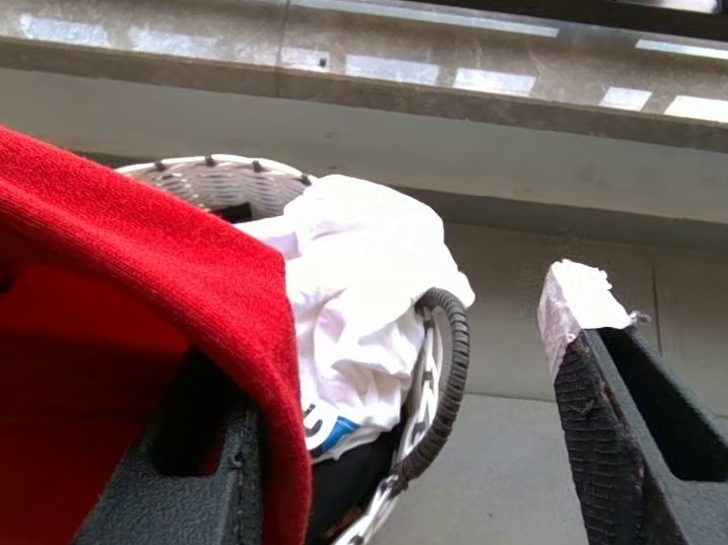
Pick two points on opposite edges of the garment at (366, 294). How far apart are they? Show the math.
Actual size: about 18.4 cm
Opposite edges: (328, 175), (402, 405)
Apparent size = sqrt((402 - 328)^2 + (405 - 175)^2) = 242 px
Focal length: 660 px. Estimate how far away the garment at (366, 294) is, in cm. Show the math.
Depth = focal length * actual size / apparent size = 660 * 18.4 / 242 = 50.2 cm
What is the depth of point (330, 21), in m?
0.676
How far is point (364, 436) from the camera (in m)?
0.460
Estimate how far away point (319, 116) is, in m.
0.717
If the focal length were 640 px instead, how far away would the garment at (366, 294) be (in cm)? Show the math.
Depth = focal length * actual size / apparent size = 640 * 18.4 / 242 = 48.7 cm
